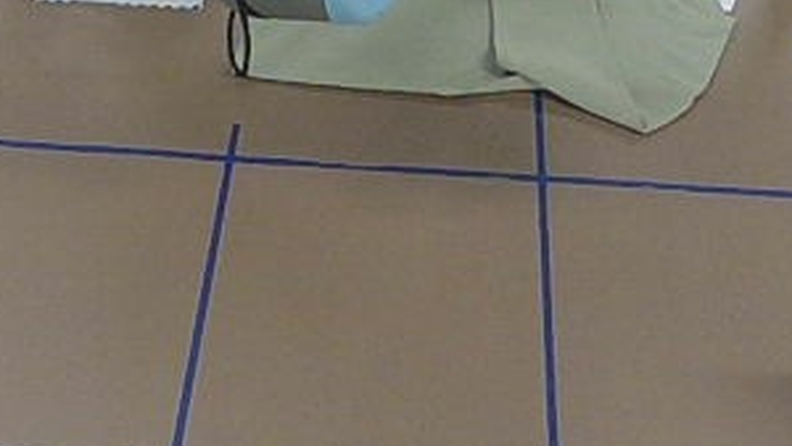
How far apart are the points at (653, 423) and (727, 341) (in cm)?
14.0
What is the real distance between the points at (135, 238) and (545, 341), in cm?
50.1
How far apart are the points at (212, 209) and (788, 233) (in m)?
0.706
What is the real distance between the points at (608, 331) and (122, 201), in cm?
60.6
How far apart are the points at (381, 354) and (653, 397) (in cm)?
30.1
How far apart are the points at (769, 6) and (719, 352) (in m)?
0.580
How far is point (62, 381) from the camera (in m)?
1.073
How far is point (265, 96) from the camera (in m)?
1.313
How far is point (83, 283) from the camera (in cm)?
114.8
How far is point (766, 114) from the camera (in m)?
1.298
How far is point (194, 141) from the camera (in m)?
1.268
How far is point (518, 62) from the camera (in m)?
1.322
